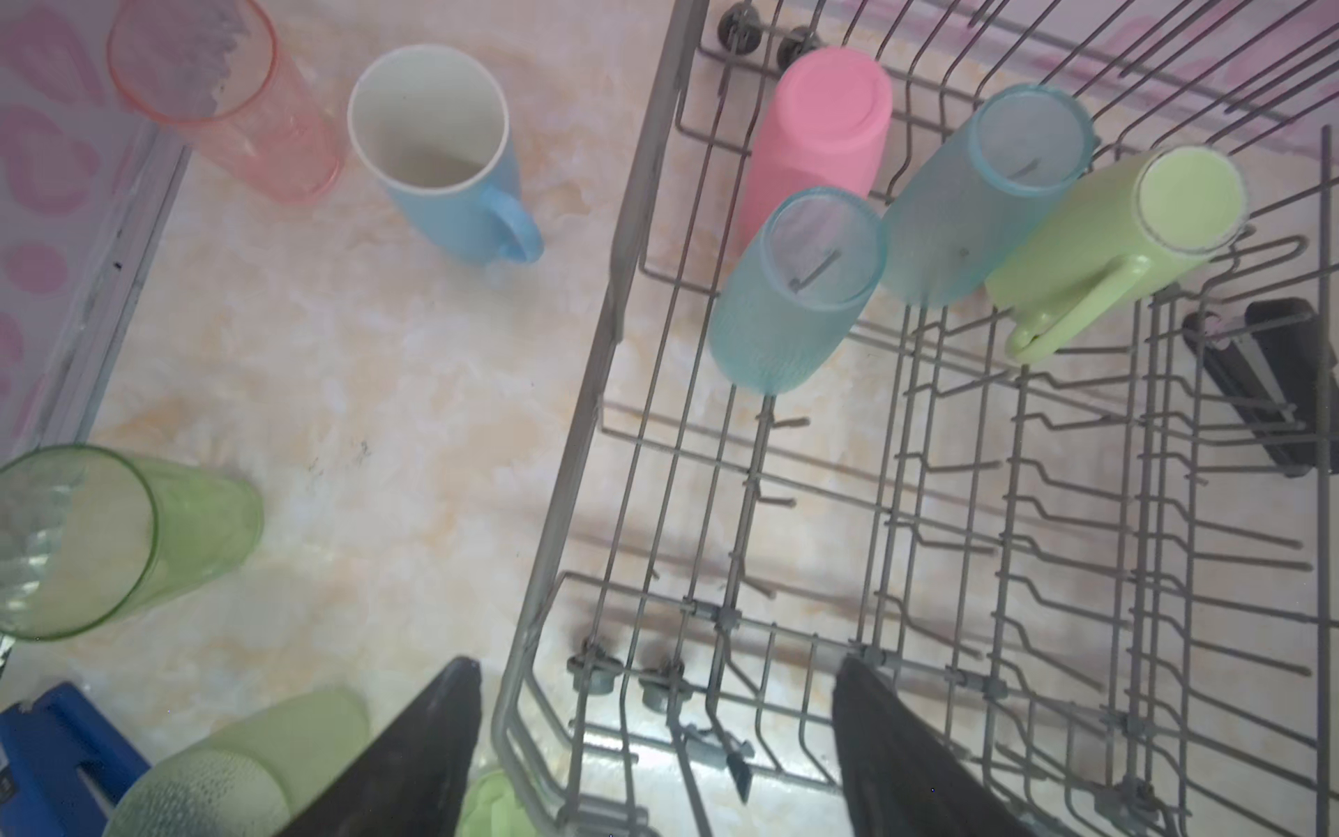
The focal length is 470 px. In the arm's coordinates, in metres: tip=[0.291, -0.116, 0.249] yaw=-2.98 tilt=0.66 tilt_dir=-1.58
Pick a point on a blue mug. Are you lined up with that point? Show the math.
Blue mug: at (429, 120)
Where the gripper would land if lowered straight down: (601, 561)
Error right in the picture ≈ -0.115 m
Error up in the picture ≈ 0.261 m
Picture right, in the arm's axes = (cos(yaw), sin(yaw)) = (cos(-2.98), sin(-2.98)) = (-0.987, -0.161)
Picture up, in the arm's axes = (-sin(yaw), cos(yaw)) = (0.161, -0.987)
Move = error right × picture right + error up × picture up = -0.115 × (-0.987, -0.161) + 0.261 × (0.161, -0.987) = (0.156, -0.239) m
New position = tip + move = (0.291, -0.116) + (0.156, -0.239) = (0.447, -0.355) m
Length of the move = √(0.156² + (-0.239)²) = 0.285 m
Lined up (within 0.02 m)? 0.285 ≥ 0.02, so no
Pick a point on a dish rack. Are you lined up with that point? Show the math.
Dish rack: at (1043, 533)
Where the gripper would land if lowered straight down: (601, 561)
Error right in the picture ≈ 0.346 m
Error up in the picture ≈ 0.016 m
Picture right, in the arm's axes = (cos(yaw), sin(yaw)) = (cos(-2.98), sin(-2.98)) = (-0.987, -0.161)
Picture up, in the arm's axes = (-sin(yaw), cos(yaw)) = (0.161, -0.987)
Move = error right × picture right + error up × picture up = 0.346 × (-0.987, -0.161) + 0.016 × (0.161, -0.987) = (-0.339, -0.071) m
New position = tip + move = (0.291, -0.116) + (-0.339, -0.071) = (-0.048, -0.187) m
Length of the move = √((-0.339)² + (-0.071)²) = 0.346 m
Lined up (within 0.02 m)? 0.346 ≥ 0.02, so no
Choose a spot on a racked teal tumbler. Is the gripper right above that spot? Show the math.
Racked teal tumbler: at (806, 274)
Where the gripper would land if lowered straight down: (601, 561)
Error right in the picture ≈ 0.085 m
Error up in the picture ≈ 0.132 m
Picture right, in the arm's axes = (cos(yaw), sin(yaw)) = (cos(-2.98), sin(-2.98)) = (-0.987, -0.161)
Picture up, in the arm's axes = (-sin(yaw), cos(yaw)) = (0.161, -0.987)
Move = error right × picture right + error up × picture up = 0.085 × (-0.987, -0.161) + 0.132 × (0.161, -0.987) = (-0.063, -0.144) m
New position = tip + move = (0.291, -0.116) + (-0.063, -0.144) = (0.228, -0.260) m
Length of the move = √((-0.063)² + (-0.144)²) = 0.157 m
Lined up (within 0.02 m)? 0.157 ≥ 0.02, so no
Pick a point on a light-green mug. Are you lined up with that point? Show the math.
Light-green mug: at (1141, 222)
Where the gripper would land if lowered straight down: (601, 561)
Error right in the picture ≈ 0.274 m
Error up in the picture ≈ 0.172 m
Picture right, in the arm's axes = (cos(yaw), sin(yaw)) = (cos(-2.98), sin(-2.98)) = (-0.987, -0.161)
Picture up, in the arm's axes = (-sin(yaw), cos(yaw)) = (0.161, -0.987)
Move = error right × picture right + error up × picture up = 0.274 × (-0.987, -0.161) + 0.172 × (0.161, -0.987) = (-0.243, -0.214) m
New position = tip + move = (0.291, -0.116) + (-0.243, -0.214) = (0.048, -0.330) m
Length of the move = √((-0.243)² + (-0.214)²) = 0.324 m
Lined up (within 0.02 m)? 0.324 ≥ 0.02, so no
